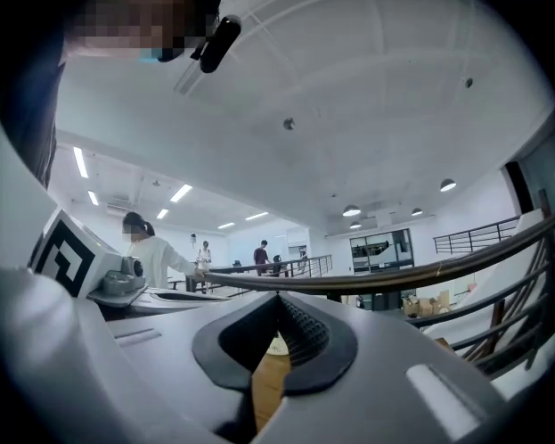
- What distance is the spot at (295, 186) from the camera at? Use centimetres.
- 366.4cm
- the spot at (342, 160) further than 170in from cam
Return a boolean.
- false
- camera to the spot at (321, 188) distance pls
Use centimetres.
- 407.2cm
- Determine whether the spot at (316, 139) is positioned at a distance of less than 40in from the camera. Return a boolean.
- false
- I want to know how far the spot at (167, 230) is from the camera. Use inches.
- 175.1in
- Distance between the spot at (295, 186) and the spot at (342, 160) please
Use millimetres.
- 1422mm
